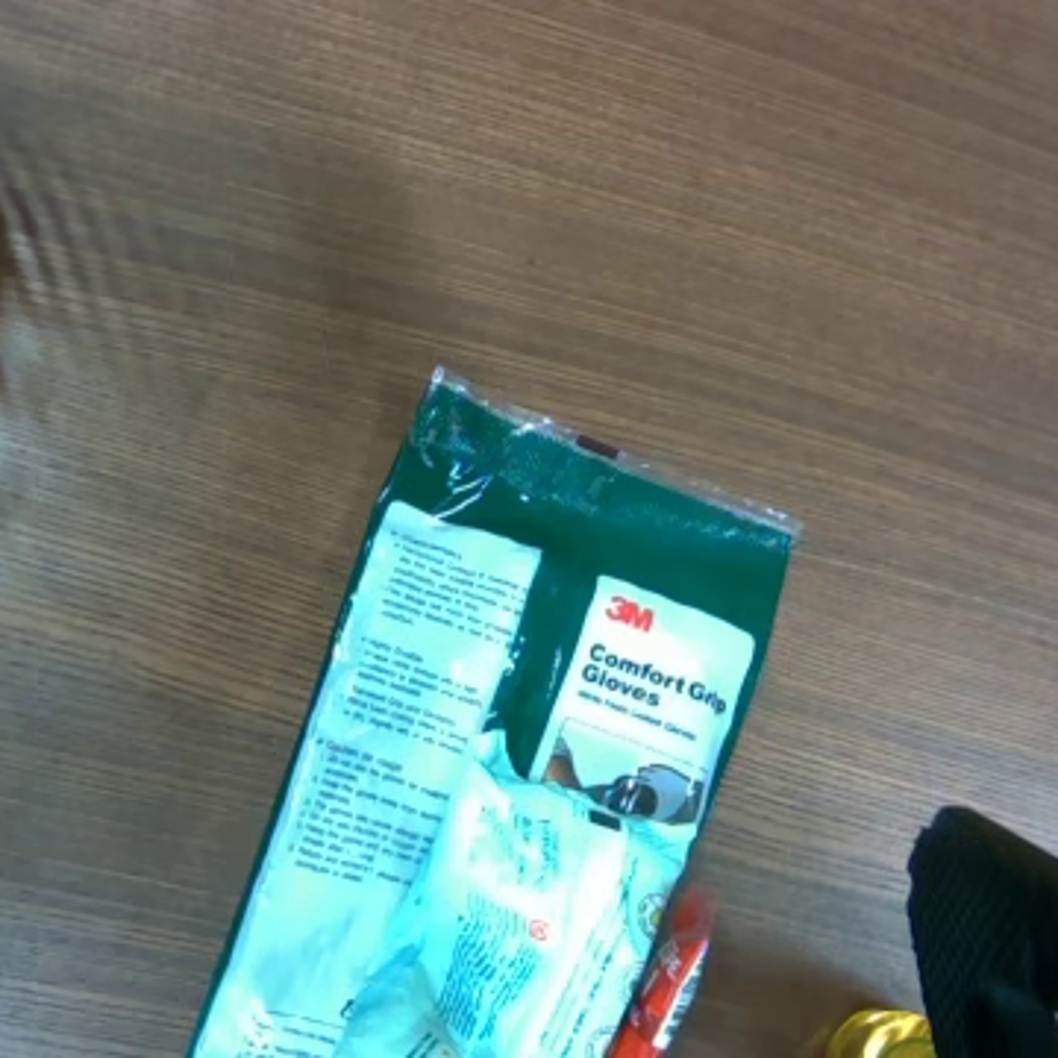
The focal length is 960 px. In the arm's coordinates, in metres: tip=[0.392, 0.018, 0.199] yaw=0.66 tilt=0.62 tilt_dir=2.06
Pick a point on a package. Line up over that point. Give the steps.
Package: pixel (553, 621)
Where the gripper would land: (332, 737)
Gap right in the picture ≈ 0.067 m
Gap up in the picture ≈ 0.036 m
Picture right, in the arm's axes = (cos(yaw), sin(yaw)) = (cos(0.66), sin(0.66)) = (0.790, 0.613)
Picture up, in the arm's axes = (-sin(yaw), cos(yaw)) = (-0.613, 0.790)
Move = gap right · picture right + gap up · picture up = 0.067 · (0.790, 0.613) + 0.036 · (-0.613, 0.790) = (0.031, 0.070) m
Target = tip + move = (0.392, 0.018) + (0.031, 0.070) = (0.423, 0.088) m
Distance to move = √(0.031² + 0.070²) = 0.077 m
Lined up before the move (within 0.02 m)? 0.077 ≥ 0.02, so no
